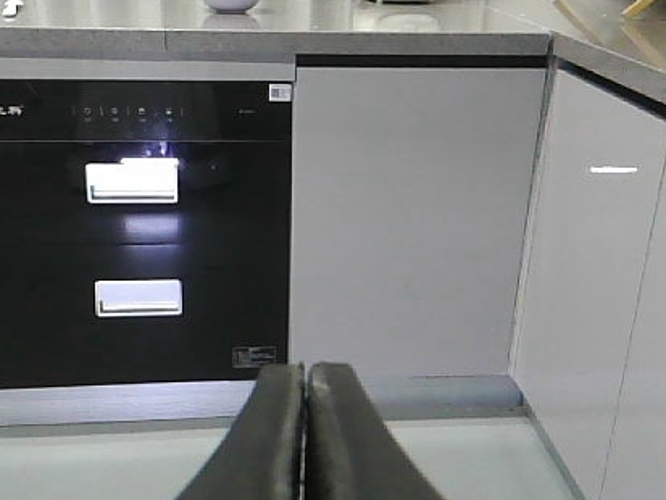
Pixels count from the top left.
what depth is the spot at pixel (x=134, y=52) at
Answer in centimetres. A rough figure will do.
about 136 centimetres
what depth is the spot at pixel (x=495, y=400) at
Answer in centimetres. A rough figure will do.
about 178 centimetres
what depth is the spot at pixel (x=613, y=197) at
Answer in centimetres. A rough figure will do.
about 123 centimetres
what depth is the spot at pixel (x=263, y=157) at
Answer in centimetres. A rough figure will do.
about 148 centimetres
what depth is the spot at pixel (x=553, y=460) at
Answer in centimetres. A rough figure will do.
about 162 centimetres
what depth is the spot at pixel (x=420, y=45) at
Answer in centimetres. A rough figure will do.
about 141 centimetres
